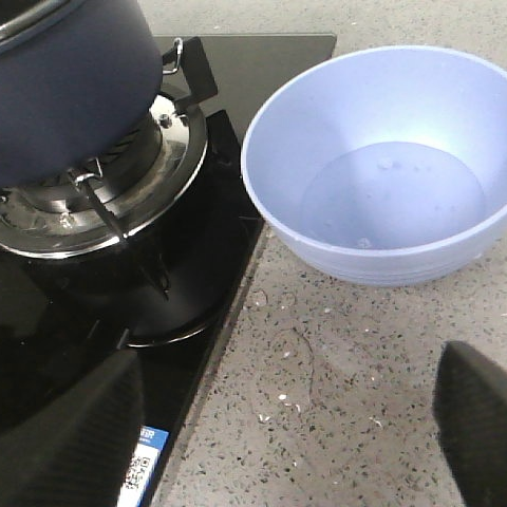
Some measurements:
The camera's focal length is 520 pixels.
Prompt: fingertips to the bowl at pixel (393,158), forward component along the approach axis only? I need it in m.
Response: The axial distance from the jaws to the bowl at pixel (393,158) is 0.231 metres.

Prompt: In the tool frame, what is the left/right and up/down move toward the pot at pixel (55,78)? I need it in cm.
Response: The alignment correction needed for the pot at pixel (55,78) in the end effector's frame is 11.7 centimetres left and 5.6 centimetres up.

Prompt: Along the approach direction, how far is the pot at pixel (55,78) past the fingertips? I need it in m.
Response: For the fingertips to be even with the pot at pixel (55,78), the arm must advance 0.176 metres.

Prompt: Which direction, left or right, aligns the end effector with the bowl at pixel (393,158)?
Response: Aligning the TCP with the bowl at pixel (393,158) requires a shift to the right.

